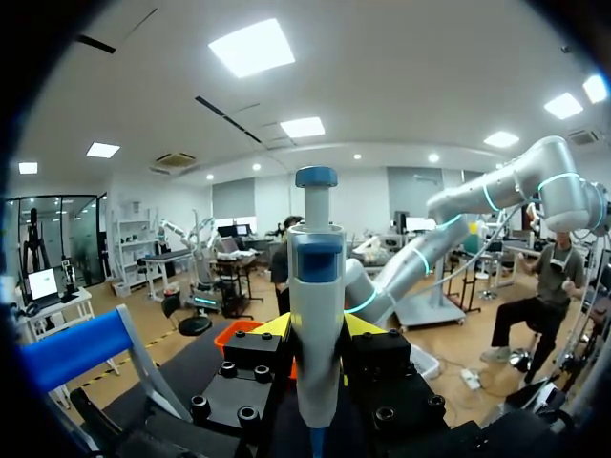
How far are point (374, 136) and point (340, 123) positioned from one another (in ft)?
2.723

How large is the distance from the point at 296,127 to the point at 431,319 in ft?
10.144

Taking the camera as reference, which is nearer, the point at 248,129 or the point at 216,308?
the point at 216,308

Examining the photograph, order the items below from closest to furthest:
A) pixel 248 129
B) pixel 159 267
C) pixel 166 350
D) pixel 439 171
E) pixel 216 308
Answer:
1. pixel 166 350
2. pixel 216 308
3. pixel 248 129
4. pixel 159 267
5. pixel 439 171

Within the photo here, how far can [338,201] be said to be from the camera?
17.245ft

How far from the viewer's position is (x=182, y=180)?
4.400m

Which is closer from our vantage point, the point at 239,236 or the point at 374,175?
the point at 374,175

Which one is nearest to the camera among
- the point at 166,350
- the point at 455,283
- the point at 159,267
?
the point at 166,350

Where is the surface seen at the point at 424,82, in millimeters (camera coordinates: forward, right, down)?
(1454, 1175, -1687)

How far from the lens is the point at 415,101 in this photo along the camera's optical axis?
74.25 inches

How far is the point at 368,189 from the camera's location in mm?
5129

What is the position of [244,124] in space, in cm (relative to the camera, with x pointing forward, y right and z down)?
(247.6, -102.1, -165.7)

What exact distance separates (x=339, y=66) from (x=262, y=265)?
4.724 metres

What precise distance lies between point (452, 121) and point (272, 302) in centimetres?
388.5

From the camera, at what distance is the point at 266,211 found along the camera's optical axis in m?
5.603

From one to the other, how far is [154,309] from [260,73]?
11.066ft

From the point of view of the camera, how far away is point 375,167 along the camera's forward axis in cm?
504.1

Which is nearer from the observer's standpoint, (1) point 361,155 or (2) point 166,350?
(2) point 166,350

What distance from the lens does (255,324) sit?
1.879 ft

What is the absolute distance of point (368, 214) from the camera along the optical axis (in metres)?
5.192

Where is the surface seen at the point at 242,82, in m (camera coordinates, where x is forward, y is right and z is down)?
(1.514, -0.739, -1.597)

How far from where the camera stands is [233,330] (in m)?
0.538

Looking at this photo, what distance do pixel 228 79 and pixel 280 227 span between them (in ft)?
11.644
